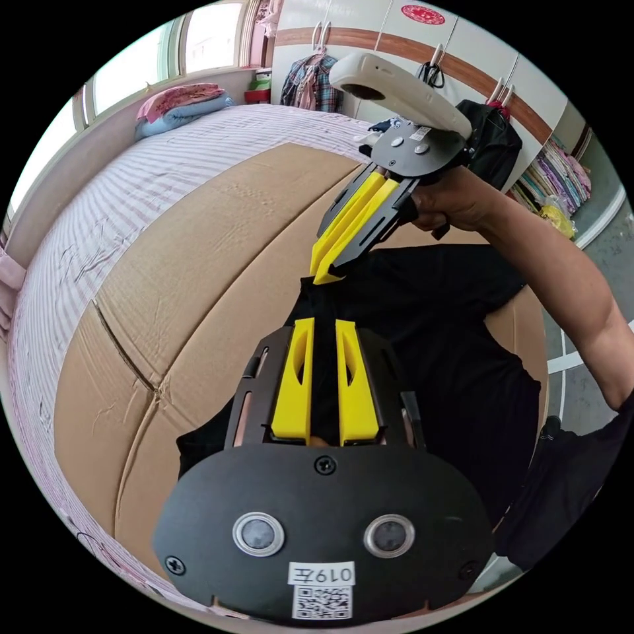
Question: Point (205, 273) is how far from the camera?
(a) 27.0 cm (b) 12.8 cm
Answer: (a)

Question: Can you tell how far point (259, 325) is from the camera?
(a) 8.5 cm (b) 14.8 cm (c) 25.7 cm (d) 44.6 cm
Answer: (c)

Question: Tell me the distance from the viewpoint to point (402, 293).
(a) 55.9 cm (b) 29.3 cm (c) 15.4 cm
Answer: (b)

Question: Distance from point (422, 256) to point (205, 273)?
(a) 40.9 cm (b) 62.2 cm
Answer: (a)

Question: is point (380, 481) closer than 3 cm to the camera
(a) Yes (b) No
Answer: (b)

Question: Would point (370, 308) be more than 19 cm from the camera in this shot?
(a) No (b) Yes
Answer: (b)

